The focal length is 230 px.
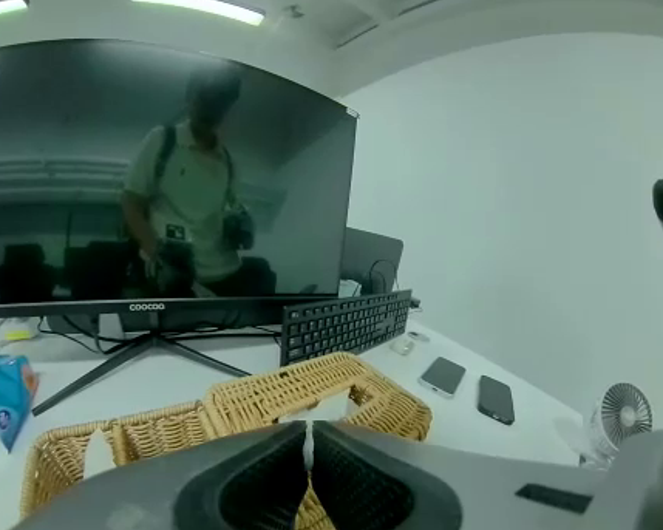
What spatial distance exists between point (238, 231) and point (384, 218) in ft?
2.566

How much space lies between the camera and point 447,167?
30.18 inches

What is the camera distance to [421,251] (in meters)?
0.830

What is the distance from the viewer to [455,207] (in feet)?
2.418

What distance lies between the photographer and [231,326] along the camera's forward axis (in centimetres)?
44.1

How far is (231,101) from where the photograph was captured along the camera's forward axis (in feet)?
0.911

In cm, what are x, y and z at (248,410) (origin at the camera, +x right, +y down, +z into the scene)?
(-6.2, 10.9, 14.7)

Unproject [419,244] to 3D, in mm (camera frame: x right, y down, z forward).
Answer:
(317, -77, 839)

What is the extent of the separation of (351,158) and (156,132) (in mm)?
306

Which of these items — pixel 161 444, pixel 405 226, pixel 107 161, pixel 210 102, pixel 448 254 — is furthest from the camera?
pixel 405 226

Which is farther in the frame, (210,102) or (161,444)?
(210,102)

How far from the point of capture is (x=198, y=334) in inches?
15.58

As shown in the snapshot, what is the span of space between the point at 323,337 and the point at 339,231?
7.33 inches

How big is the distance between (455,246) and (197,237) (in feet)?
2.385

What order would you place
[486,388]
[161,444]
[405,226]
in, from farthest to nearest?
[405,226] → [486,388] → [161,444]

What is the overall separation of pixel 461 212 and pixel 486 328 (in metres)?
0.363

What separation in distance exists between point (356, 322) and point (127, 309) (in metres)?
0.376

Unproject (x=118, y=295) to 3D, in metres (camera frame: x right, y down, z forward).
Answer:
(-0.256, 0.027, 0.213)

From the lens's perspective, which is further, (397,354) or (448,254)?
(448,254)

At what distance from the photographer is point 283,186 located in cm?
34.1

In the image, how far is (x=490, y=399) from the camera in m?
0.368

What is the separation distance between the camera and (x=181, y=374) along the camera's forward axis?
276 mm

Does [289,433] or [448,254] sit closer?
[289,433]
